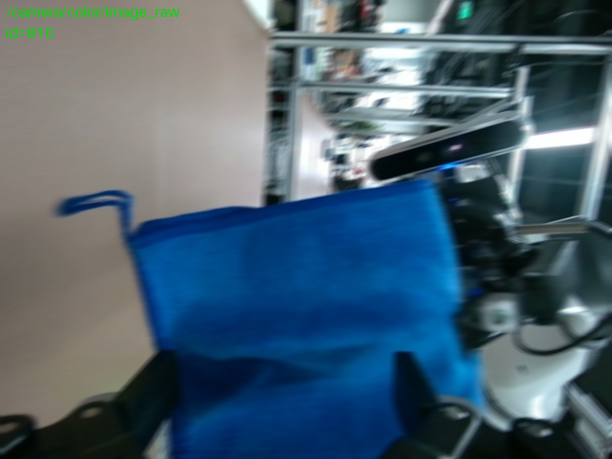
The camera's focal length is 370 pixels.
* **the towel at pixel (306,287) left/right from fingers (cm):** 1 right
